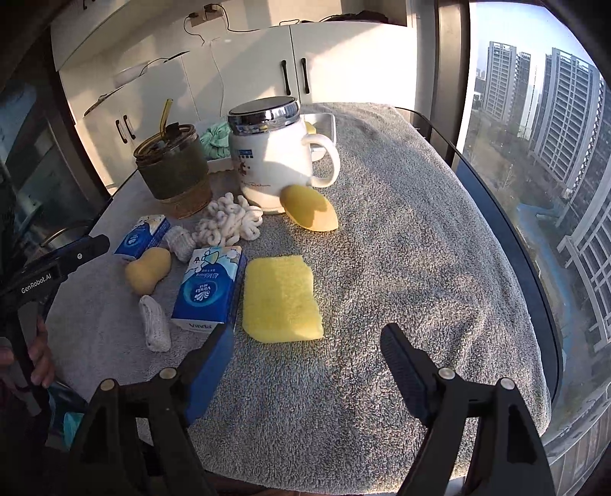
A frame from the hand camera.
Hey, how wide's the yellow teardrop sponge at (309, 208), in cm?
I'd put it at 3.9 centimeters.

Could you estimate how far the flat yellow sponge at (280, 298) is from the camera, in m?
About 0.167 meters.

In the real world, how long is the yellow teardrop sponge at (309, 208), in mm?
64 millimeters or so.

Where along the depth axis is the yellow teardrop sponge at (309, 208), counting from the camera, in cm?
Somewhere near 21.9 centimeters.

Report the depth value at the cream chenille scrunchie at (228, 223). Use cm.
21.5 centimeters.

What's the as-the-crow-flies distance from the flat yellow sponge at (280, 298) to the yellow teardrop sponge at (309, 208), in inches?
The distance is about 3.8 inches.

